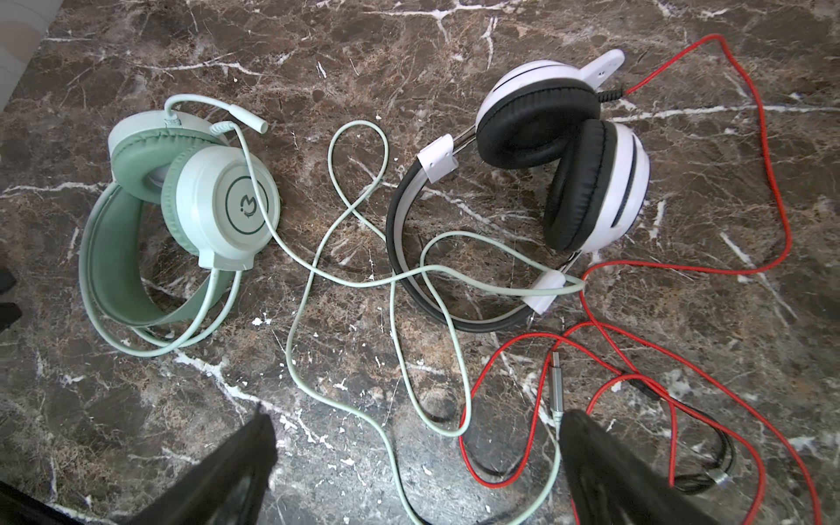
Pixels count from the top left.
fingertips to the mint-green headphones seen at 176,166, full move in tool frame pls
left by 198 mm; up by 41 mm; forward by 190 mm
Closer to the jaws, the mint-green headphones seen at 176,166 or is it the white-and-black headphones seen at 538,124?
the white-and-black headphones
